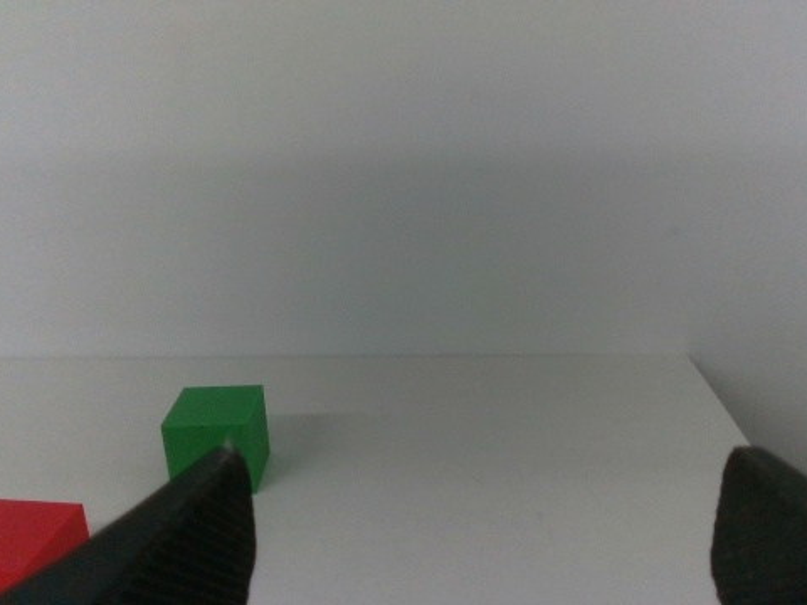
What is the current distance between the fingertips and the green cube? (in centimetres) Leave out the unit. 36.3
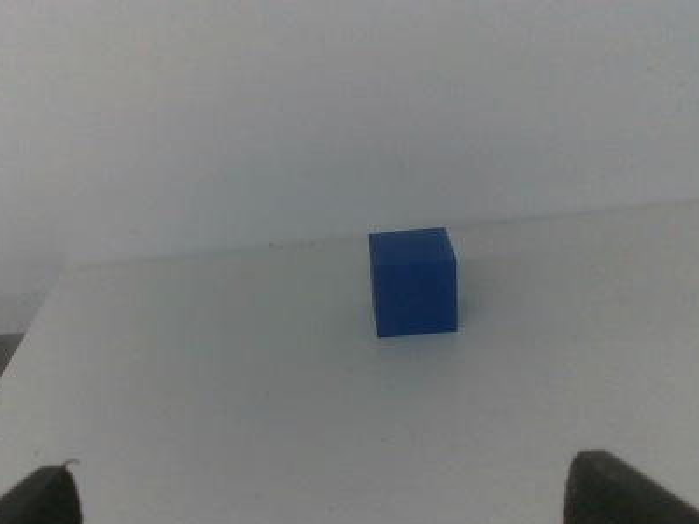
What is the current distance between the fingertips and the blue cube? (in centimetres) Leave out the unit. 38.0
